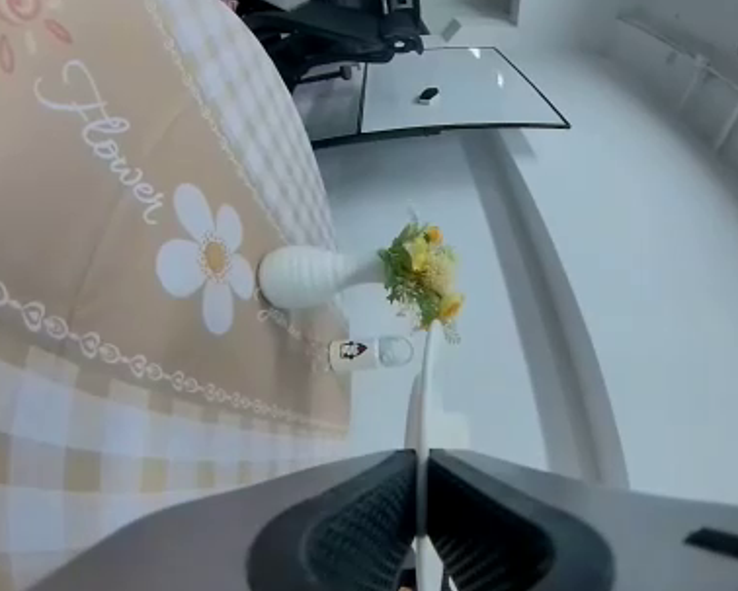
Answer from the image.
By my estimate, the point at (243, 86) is 43.0 centimeters from the camera.
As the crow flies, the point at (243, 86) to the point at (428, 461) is 58.1 centimeters.
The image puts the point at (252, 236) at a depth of 45.6 centimeters.
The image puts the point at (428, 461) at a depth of 9.6 centimeters.
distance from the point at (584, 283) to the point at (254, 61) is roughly 106.8 centimeters
